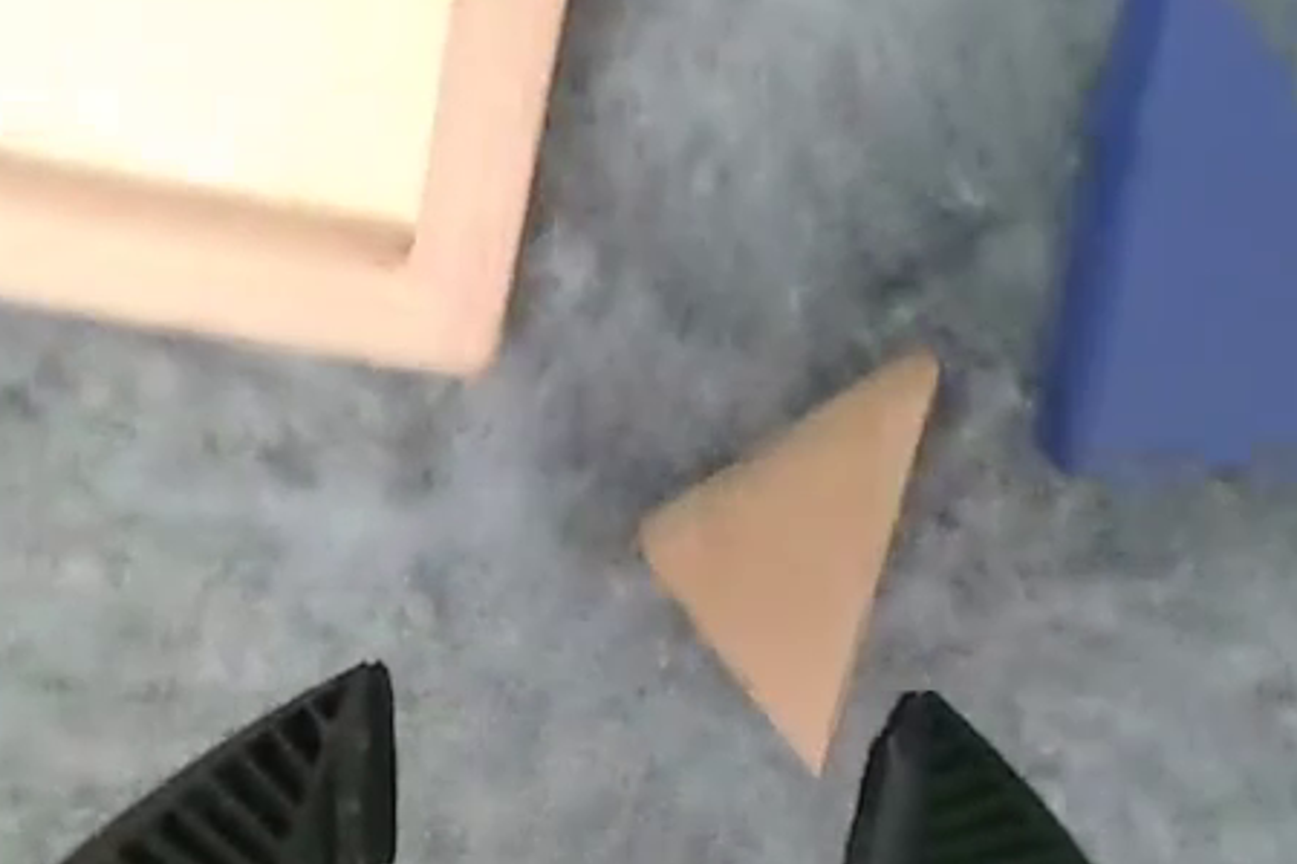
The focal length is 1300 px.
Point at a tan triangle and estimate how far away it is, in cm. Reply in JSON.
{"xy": [790, 559], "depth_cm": 13.6}
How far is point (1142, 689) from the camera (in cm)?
15.1
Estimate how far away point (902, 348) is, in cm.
13.6
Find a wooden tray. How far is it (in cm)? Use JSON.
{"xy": [495, 160], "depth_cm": 12.1}
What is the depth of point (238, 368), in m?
0.139
